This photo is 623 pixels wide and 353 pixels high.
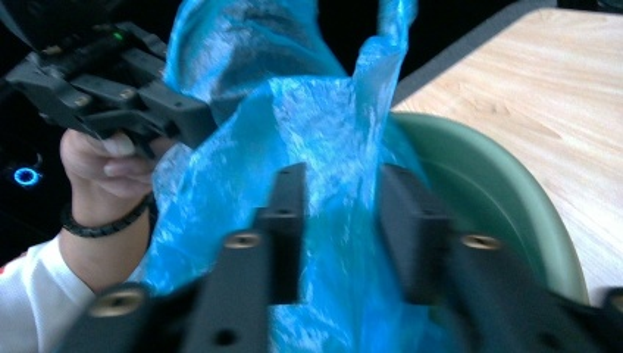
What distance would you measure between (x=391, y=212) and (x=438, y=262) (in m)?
0.019

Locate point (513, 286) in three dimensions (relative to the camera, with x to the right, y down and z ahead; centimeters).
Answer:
(3.6, 2.0, 5.6)

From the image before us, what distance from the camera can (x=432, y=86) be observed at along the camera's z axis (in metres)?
0.529

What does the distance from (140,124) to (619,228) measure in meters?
0.368

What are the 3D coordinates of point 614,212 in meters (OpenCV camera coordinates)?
(0.262, 0.031, 0.274)

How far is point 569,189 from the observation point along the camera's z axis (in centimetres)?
30.6

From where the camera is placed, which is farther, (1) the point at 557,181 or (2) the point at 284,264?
(1) the point at 557,181

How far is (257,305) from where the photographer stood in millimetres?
53

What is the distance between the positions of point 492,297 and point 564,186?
1.105 ft

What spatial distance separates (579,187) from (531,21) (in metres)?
0.340

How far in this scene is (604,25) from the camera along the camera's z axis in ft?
1.369

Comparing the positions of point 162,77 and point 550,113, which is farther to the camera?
point 550,113

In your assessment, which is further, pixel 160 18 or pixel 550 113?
pixel 160 18

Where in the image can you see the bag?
(323, 133)

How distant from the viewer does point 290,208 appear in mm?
79

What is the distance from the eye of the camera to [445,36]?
4.275ft

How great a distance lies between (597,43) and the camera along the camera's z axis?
405mm

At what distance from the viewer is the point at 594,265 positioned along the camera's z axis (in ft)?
0.844
